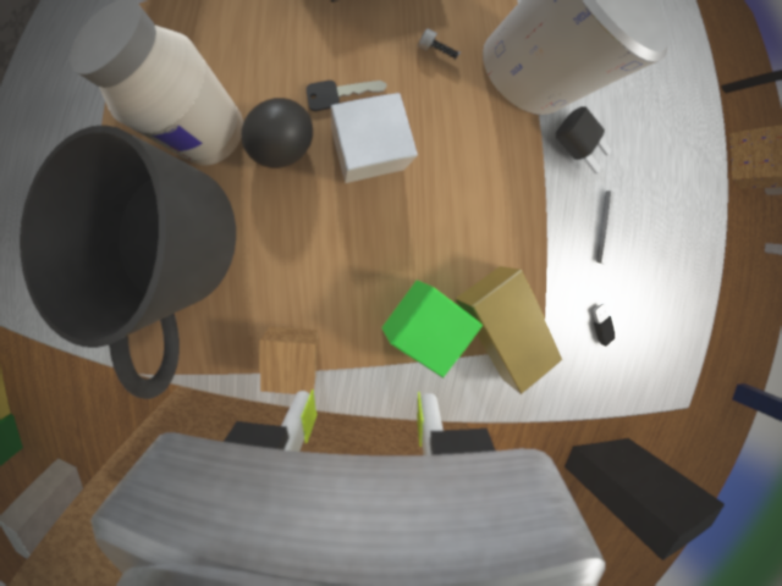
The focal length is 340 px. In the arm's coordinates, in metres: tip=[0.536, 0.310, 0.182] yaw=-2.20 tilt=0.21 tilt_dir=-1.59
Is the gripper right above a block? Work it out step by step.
Block: pixel (287, 360)
Going straight down, the gripper lands at: (351, 334)
Error right in the picture ≈ -0.036 m
Error up in the picture ≈ -0.005 m
Picture right, in the arm's axes = (cos(yaw), sin(yaw)) = (cos(-2.20), sin(-2.20)) = (-0.589, -0.808)
Picture up, in the arm's axes = (-sin(yaw), cos(yaw)) = (0.808, -0.589)
Move = error right · picture right + error up · picture up = -0.036 · (-0.589, -0.808) + (-0.005) · (0.808, -0.589) = (0.017, 0.032) m
Target = tip + move = (0.536, 0.310) + (0.017, 0.032) = (0.553, 0.342) m
Distance to move = √(0.017² + 0.032²) = 0.036 m
Lined up (within 0.02 m)? 0.036 ≥ 0.02, so no
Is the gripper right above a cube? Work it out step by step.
Cube: pixel (430, 329)
Going straight down, the gripper lands at: (351, 334)
Error right in the picture ≈ 0.039 m
Error up in the picture ≈ 0.011 m
Picture right, in the arm's axes = (cos(yaw), sin(yaw)) = (cos(-2.20), sin(-2.20)) = (-0.589, -0.808)
Picture up, in the arm's axes = (-sin(yaw), cos(yaw)) = (0.808, -0.589)
Move = error right · picture right + error up · picture up = 0.039 · (-0.589, -0.808) + 0.011 · (0.808, -0.589) = (-0.014, -0.038) m
Target = tip + move = (0.536, 0.310) + (-0.014, -0.038) = (0.522, 0.272) m
Distance to move = √((-0.014)² + (-0.038)²) = 0.040 m
Lined up (within 0.02 m)? 0.040 ≥ 0.02, so no
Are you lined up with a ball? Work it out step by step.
Ball: pixel (276, 132)
Going straight down, the gripper lands at: (351, 334)
Error right in the picture ≈ -0.038 m
Error up in the picture ≈ 0.111 m
Picture right, in the arm's axes = (cos(yaw), sin(yaw)) = (cos(-2.20), sin(-2.20)) = (-0.589, -0.808)
Picture up, in the arm's axes = (-sin(yaw), cos(yaw)) = (0.808, -0.589)
Move = error right · picture right + error up · picture up = -0.038 · (-0.589, -0.808) + 0.111 · (0.808, -0.589) = (0.112, -0.035) m
Target = tip + move = (0.536, 0.310) + (0.112, -0.035) = (0.648, 0.275) m
Distance to move = √(0.112² + (-0.035)²) = 0.117 m
Lined up (within 0.02 m)? 0.117 ≥ 0.02, so no
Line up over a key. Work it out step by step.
Key: pixel (334, 92)
Going straight down, the gripper lands at: (351, 334)
Error right in the picture ≈ -0.011 m
Error up in the picture ≈ 0.150 m
Picture right, in the arm's axes = (cos(yaw), sin(yaw)) = (cos(-2.20), sin(-2.20)) = (-0.589, -0.808)
Picture up, in the arm's axes = (-sin(yaw), cos(yaw)) = (0.808, -0.589)
Move = error right · picture right + error up · picture up = -0.011 · (-0.589, -0.808) + 0.150 · (0.808, -0.589) = (0.128, -0.079) m
Target = tip + move = (0.536, 0.310) + (0.128, -0.079) = (0.664, 0.231) m
Distance to move = √(0.128² + (-0.079)²) = 0.150 m
Lined up before moving (within 0.02 m)? 0.150 ≥ 0.02, so no
